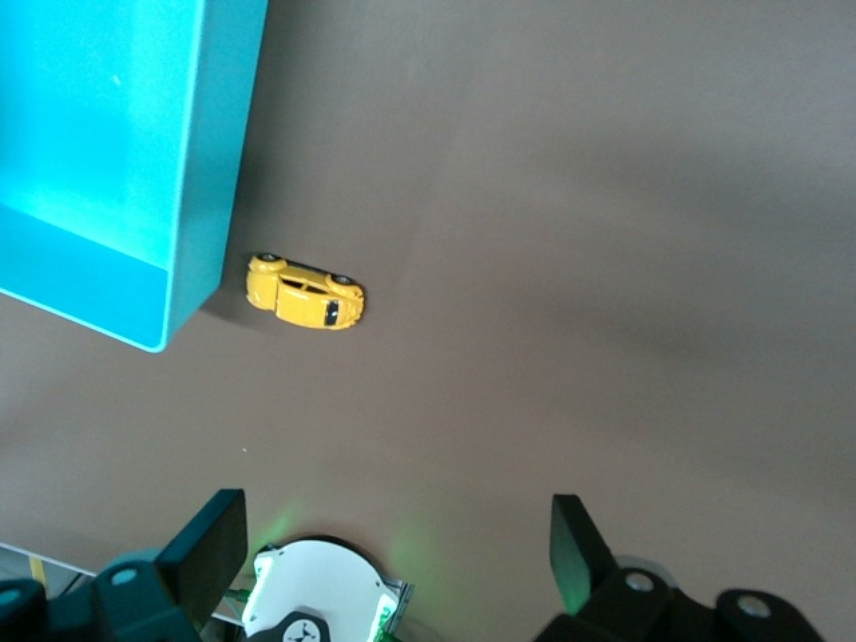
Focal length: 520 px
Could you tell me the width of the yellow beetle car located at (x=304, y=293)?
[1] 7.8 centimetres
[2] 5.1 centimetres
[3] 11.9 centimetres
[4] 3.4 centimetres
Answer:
2
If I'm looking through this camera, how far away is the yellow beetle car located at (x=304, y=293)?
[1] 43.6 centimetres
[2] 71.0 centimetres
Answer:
1
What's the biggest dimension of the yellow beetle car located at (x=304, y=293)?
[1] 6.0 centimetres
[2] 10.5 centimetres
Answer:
2
